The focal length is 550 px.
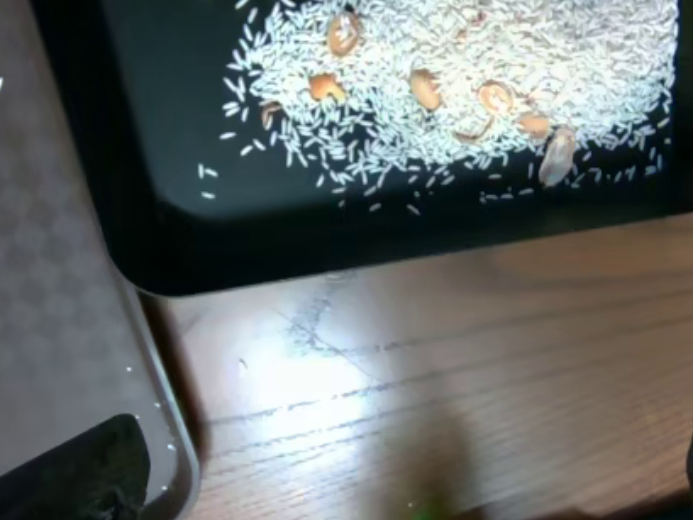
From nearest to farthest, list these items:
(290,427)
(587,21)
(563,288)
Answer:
1. (587,21)
2. (563,288)
3. (290,427)

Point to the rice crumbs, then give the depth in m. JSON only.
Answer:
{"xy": [446, 43], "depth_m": 0.243}

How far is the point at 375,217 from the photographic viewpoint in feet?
0.88

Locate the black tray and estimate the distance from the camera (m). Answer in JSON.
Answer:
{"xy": [429, 236], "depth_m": 0.261}

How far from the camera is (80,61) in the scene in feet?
0.76

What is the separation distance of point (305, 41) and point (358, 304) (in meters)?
0.13

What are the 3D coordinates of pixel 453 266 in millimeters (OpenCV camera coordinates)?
(55, 3, 278)

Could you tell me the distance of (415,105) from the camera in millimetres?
251

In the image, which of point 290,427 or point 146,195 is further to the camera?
point 290,427

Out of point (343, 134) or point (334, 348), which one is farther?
point (334, 348)

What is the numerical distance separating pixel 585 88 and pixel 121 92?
209 millimetres

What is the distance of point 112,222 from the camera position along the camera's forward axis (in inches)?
9.27

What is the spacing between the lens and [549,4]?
0.24 m

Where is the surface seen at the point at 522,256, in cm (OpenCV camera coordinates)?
(9.1, -0.2, 27.6)

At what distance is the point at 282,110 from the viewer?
25.3cm

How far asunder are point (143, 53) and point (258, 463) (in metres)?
0.21

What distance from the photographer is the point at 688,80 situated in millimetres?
241

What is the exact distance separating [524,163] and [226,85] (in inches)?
5.60

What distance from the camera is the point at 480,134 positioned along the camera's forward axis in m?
0.25
